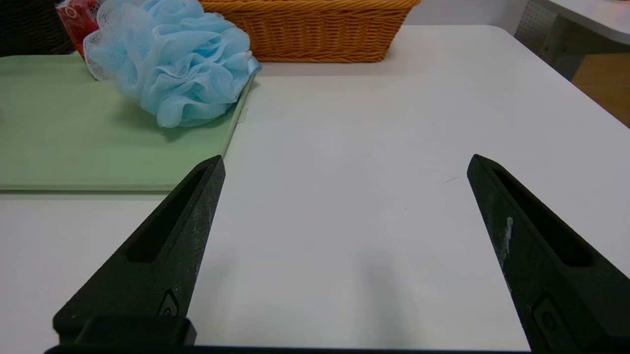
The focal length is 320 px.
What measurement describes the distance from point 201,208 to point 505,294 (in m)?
0.188

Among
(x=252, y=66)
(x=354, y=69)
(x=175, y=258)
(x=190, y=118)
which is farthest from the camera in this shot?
(x=354, y=69)

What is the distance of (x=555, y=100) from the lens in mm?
360

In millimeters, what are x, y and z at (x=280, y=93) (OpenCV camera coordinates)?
(-44, -103, 382)

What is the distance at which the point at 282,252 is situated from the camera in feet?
0.711

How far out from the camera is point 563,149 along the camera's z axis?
0.293 meters

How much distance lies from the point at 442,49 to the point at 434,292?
0.404 m

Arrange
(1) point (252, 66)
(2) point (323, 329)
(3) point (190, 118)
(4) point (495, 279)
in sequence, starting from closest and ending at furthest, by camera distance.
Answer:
(2) point (323, 329) < (4) point (495, 279) < (3) point (190, 118) < (1) point (252, 66)

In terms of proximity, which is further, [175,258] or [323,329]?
[323,329]

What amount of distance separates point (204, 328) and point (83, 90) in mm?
364

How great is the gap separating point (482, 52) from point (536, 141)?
0.223 meters

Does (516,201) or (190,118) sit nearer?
(516,201)

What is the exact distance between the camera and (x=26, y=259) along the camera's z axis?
215 mm

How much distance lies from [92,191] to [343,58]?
0.333m

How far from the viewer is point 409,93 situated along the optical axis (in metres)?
0.376

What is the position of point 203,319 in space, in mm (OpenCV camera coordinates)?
(-66, 82, 184)

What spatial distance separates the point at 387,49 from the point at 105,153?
0.357 metres

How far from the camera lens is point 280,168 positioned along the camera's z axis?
0.281 metres

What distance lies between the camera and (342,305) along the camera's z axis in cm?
18.9

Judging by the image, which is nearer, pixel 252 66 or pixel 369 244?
pixel 369 244

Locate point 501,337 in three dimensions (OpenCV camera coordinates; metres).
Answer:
(0.101, 0.087, 0.174)

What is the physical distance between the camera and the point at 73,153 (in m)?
0.299

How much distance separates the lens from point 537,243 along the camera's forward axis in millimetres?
77
